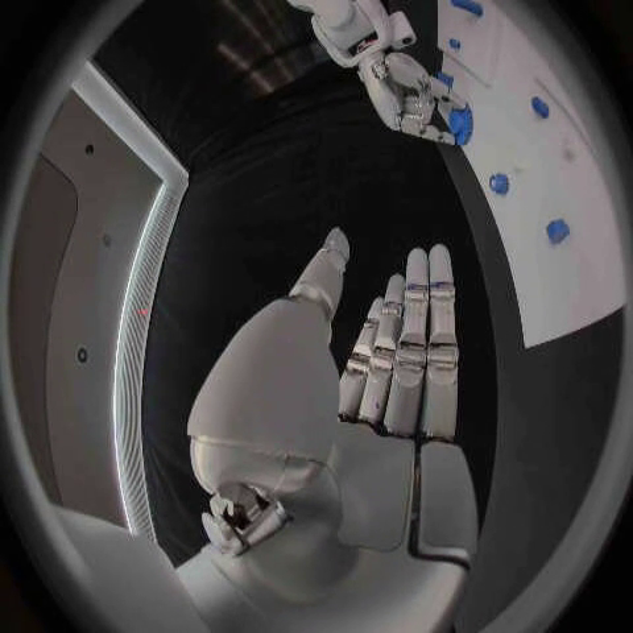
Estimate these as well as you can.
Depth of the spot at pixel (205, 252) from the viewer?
approximately 32.7 in
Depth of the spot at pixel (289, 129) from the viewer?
approximately 35.7 in
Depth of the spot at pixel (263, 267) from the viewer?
approximately 28.0 in
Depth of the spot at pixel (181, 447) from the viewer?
approximately 24.4 in
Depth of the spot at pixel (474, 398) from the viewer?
approximately 15.0 in
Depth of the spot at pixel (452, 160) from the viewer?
approximately 8.9 in
